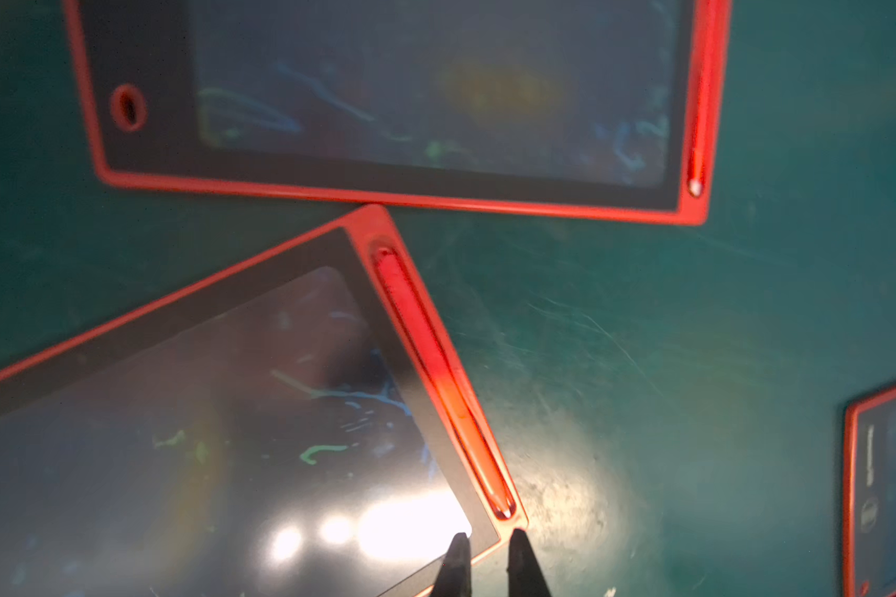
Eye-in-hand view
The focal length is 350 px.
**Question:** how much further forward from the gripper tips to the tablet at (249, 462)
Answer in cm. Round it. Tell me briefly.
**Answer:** About 3 cm, forward only.

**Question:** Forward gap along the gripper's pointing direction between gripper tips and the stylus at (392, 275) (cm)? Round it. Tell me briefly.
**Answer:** I'd say 6 cm.

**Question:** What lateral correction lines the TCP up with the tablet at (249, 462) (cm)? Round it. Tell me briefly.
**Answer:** Roughly 9 cm left.

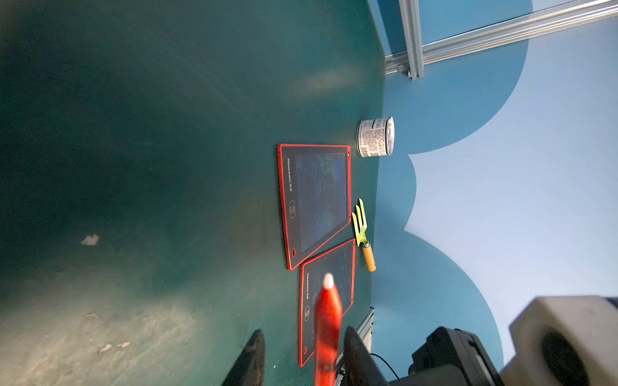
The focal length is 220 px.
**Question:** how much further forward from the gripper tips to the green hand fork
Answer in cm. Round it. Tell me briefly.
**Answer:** About 36 cm, forward only.

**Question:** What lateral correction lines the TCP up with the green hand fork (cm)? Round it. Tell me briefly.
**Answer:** Roughly 12 cm right.

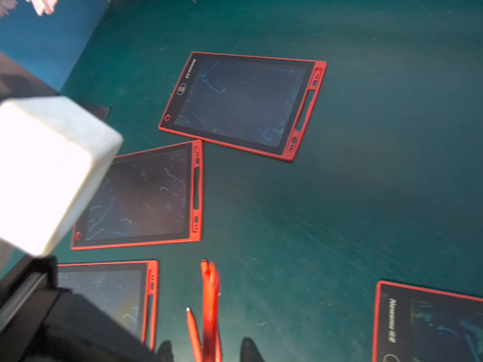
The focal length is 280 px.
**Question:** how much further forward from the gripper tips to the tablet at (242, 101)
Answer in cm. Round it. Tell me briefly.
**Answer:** About 37 cm, forward only.

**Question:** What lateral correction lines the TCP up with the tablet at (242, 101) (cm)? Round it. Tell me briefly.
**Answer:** Roughly 6 cm right.

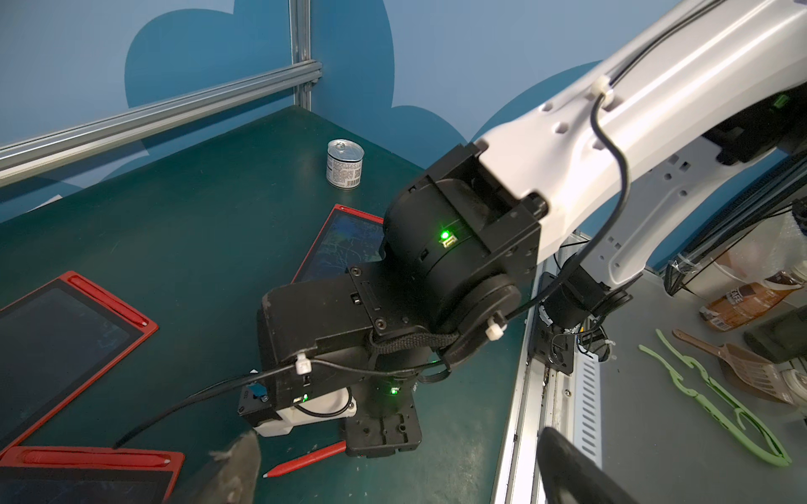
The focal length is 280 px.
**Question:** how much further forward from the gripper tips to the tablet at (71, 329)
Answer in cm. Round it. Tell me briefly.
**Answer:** About 19 cm, forward only.

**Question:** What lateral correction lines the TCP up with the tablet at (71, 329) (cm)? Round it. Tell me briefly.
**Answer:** Roughly 36 cm left.

